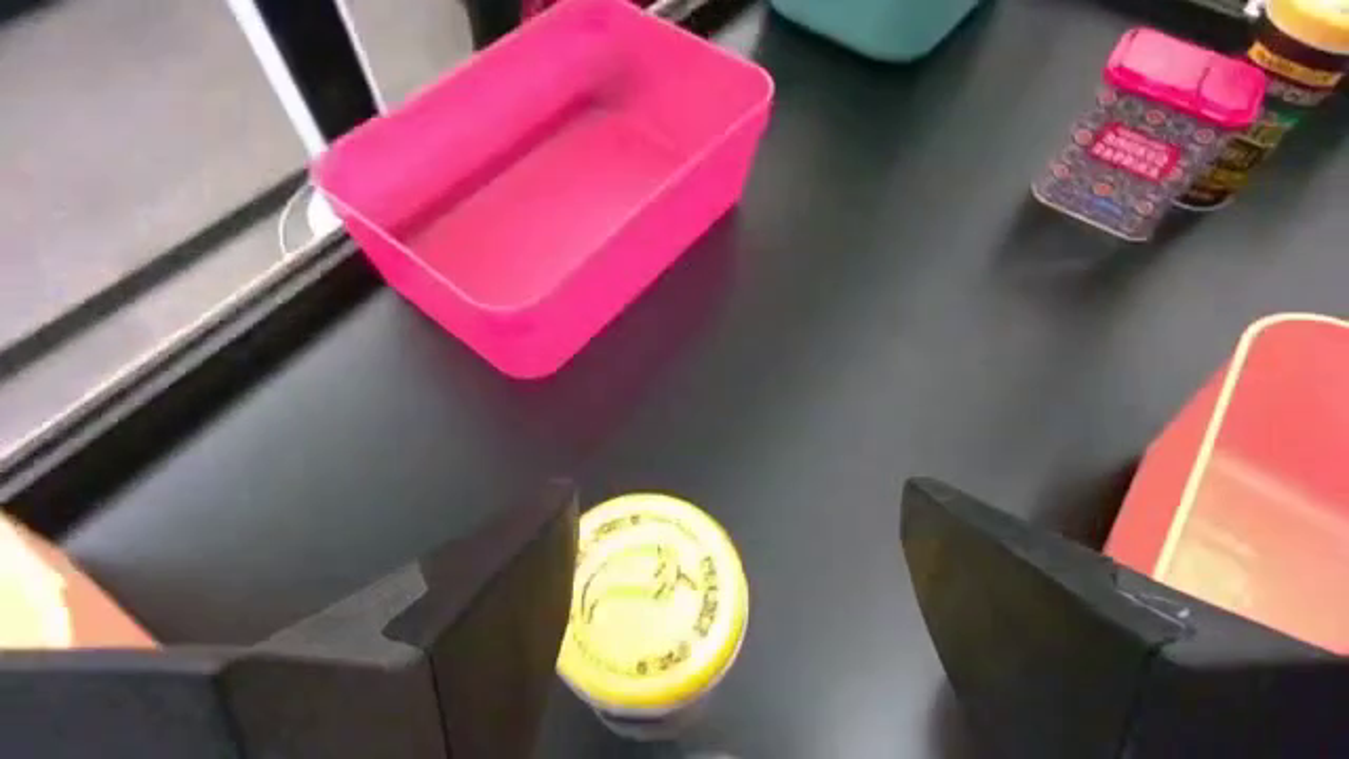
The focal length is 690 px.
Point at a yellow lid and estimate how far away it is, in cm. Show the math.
Position in the image: (654, 635)
Endpoints: (642, 710), (675, 497)
Size in pixels = sqrt((675 - 642)**2 + (710 - 497)**2) = 216 px
Physical size ~ 4.8 cm
Depth = focal length * physical size / size in pixels = 690 * 4.8 / 216 = 15.3 cm
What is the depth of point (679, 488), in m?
0.287
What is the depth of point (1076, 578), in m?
0.071
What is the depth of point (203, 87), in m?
1.717
